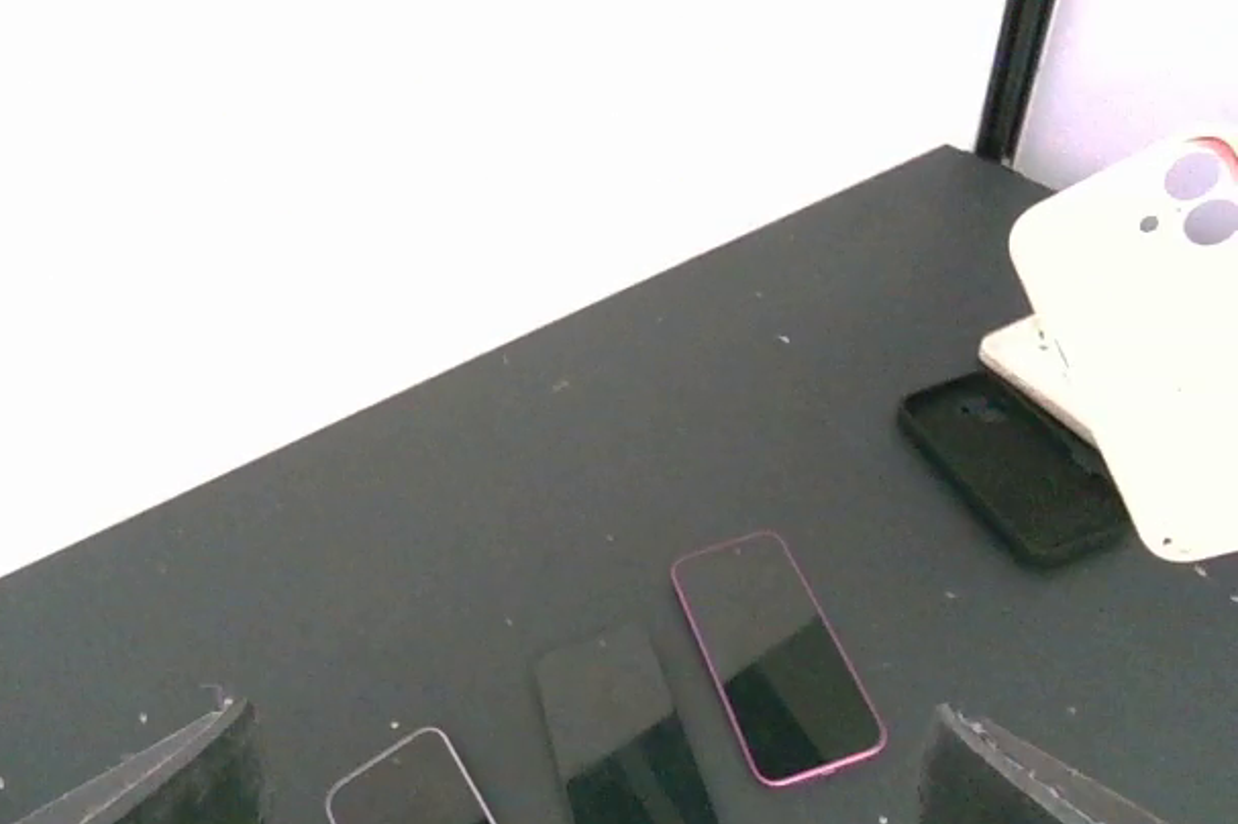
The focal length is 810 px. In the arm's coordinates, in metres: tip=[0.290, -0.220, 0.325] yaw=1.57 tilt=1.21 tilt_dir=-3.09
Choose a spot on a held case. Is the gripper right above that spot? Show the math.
Held case: at (1157, 333)
Where the gripper would land: below the image
Gap right in the image: about 0.200 m
Gap up in the image: about 0.210 m
Image right, in the arm's axes = (cos(yaw), sin(yaw)) = (cos(1.57), sin(1.57)) = (0.001, 1.000)
Image up, in the arm's axes = (-sin(yaw), cos(yaw)) = (-1.000, 0.001)
Move = gap right * image right + gap up * image up = 0.200 * (0.001, 1.000) + 0.210 * (-1.000, 0.001) = (-0.210, 0.200) m
Goal = tip + move = (0.290, -0.220) + (-0.210, 0.200) = (0.080, -0.020) m
Length of the move = sqrt((-0.210)^2 + 0.200^2) = 0.290 m
Lined up (within 0.02 m)? 0.290 >= 0.02, so no
